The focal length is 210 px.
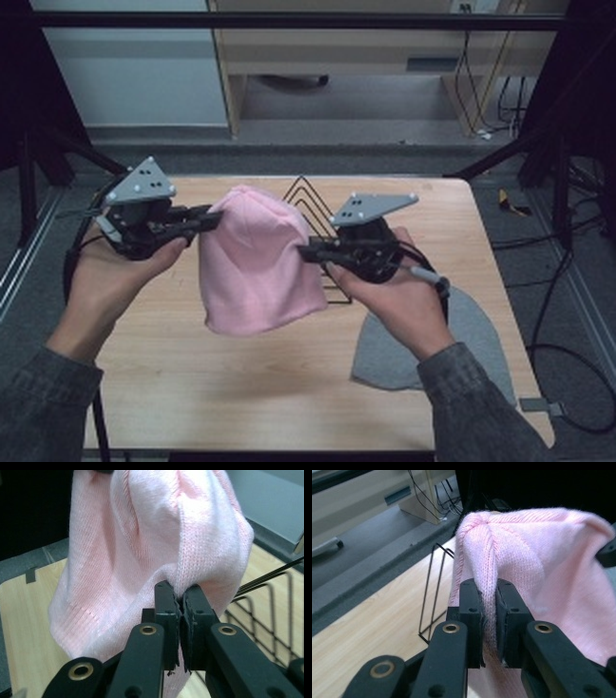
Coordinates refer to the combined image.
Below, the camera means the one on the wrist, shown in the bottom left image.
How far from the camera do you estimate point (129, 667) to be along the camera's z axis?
0.054 metres

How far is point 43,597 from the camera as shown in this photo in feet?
1.475

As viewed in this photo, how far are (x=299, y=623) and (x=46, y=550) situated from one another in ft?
5.250

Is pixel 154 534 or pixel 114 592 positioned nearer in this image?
pixel 154 534

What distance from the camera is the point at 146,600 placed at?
129mm

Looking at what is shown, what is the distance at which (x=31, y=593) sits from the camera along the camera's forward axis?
0.458m

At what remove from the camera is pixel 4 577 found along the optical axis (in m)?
1.374

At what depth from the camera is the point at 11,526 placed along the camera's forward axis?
1.187 m

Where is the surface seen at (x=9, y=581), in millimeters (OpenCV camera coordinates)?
(-333, -6, 489)

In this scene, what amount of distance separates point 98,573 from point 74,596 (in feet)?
0.097

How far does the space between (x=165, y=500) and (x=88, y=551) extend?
0.100m

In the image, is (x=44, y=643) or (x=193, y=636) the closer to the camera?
(x=193, y=636)

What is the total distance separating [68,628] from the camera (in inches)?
7.36

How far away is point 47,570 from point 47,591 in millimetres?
70

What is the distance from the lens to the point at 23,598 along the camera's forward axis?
1.481ft

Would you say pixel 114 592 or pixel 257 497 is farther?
pixel 257 497

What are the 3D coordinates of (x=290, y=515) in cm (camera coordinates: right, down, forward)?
(88.4, -44.1, 128.4)
